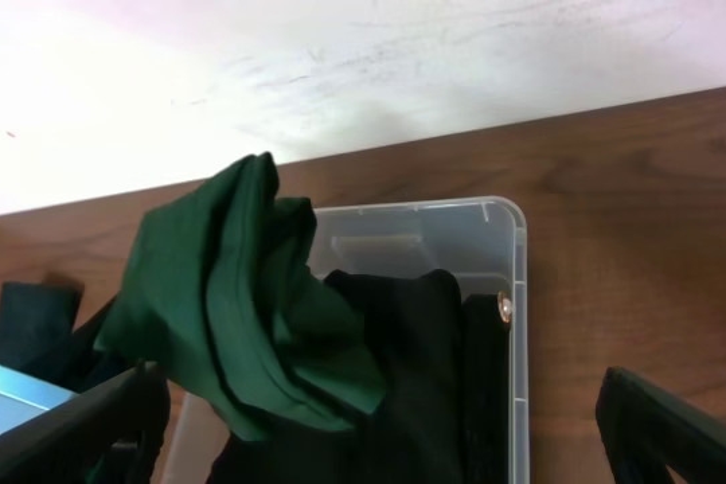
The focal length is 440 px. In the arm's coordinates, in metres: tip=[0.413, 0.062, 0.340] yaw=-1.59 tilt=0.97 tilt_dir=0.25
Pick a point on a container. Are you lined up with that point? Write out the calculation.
Container: pixel (459, 235)
Where the gripper would land if it went straight down: (508, 447)
Offset right in the image ≈ -0.025 m
Offset up in the image ≈ 0.176 m
Image right, in the arm's axes = (cos(yaw), sin(yaw)) = (cos(-1.59), sin(-1.59)) = (-0.019, -1.000)
Image up, in the arm's axes = (-sin(yaw), cos(yaw)) = (1.000, -0.019)
Move = offset right × image right + offset up × image up = -0.025 × (-0.019, -1.000) + 0.176 × (1.000, -0.019) = (0.176, 0.022) m
New position = tip + move = (0.413, 0.062) + (0.176, 0.022) = (0.589, 0.084) m
Length of the move = √(0.176² + 0.022²) = 0.177 m
Lined up (within 0.02 m)? 0.177 ≥ 0.02, so no
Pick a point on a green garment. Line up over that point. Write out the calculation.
Green garment: pixel (226, 313)
Where the gripper would land if it went straight down: (508, 447)
Offset right in the image ≈ -0.114 m
Offset up in the image ≈ 0.056 m
Image right, in the arm's axes = (cos(yaw), sin(yaw)) = (cos(-1.59), sin(-1.59)) = (-0.019, -1.000)
Image up, in the arm's axes = (-sin(yaw), cos(yaw)) = (1.000, -0.019)
Move = offset right × image right + offset up × image up = -0.114 × (-0.019, -1.000) + 0.056 × (1.000, -0.019) = (0.058, 0.113) m
New position = tip + move = (0.413, 0.062) + (0.058, 0.113) = (0.471, 0.175) m
Length of the move = √(0.058² + 0.113²) = 0.127 m
Lined up to begin with (within 0.02 m)? 0.127 ≥ 0.02, so no
